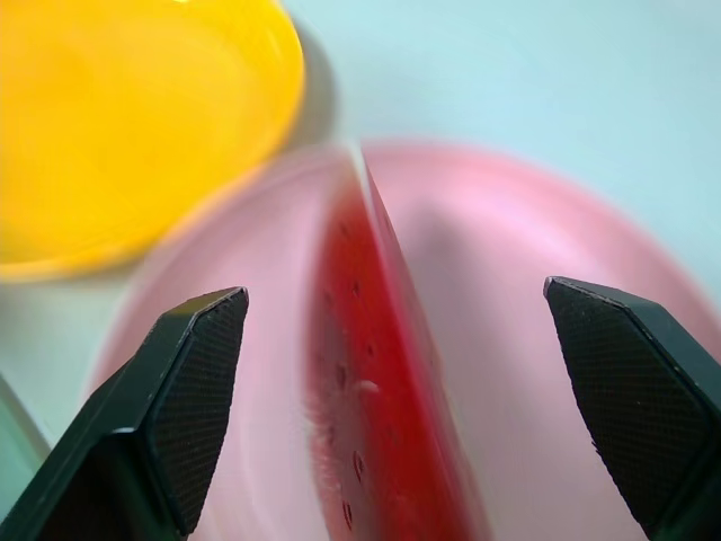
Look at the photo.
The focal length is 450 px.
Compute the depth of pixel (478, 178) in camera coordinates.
19.3 cm.

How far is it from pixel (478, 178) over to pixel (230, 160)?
10.8 cm.

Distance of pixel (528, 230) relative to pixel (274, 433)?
12.5 cm.

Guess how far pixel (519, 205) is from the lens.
18.7 cm.

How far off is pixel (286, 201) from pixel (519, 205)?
9.7 cm.

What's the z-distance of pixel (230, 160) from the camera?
19.4 cm.

